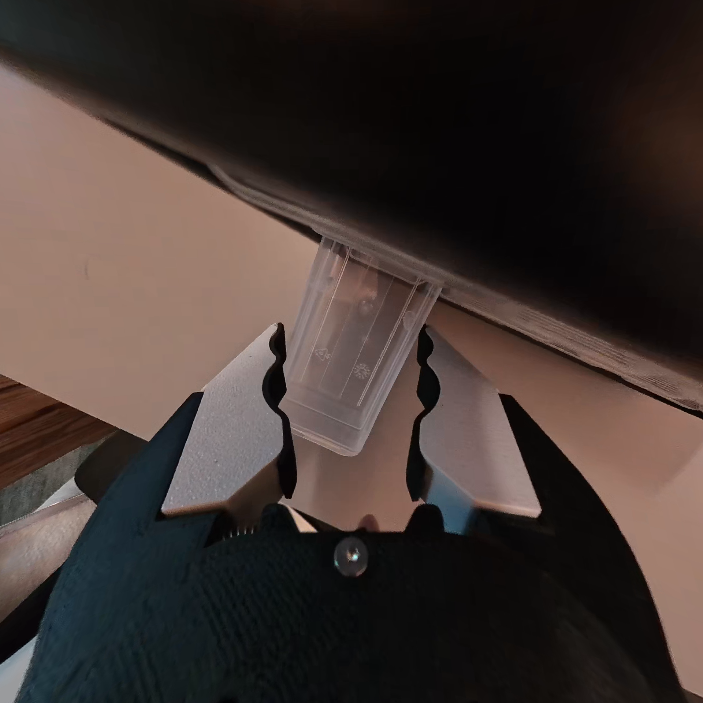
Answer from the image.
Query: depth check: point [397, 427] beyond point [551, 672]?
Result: Yes
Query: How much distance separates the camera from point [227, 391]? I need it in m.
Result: About 0.090 m
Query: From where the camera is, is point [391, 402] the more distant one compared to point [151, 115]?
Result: Yes
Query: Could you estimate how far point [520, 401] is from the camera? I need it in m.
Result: About 0.235 m
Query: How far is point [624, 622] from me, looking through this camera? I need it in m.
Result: About 0.046 m
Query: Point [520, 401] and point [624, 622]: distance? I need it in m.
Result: About 0.211 m
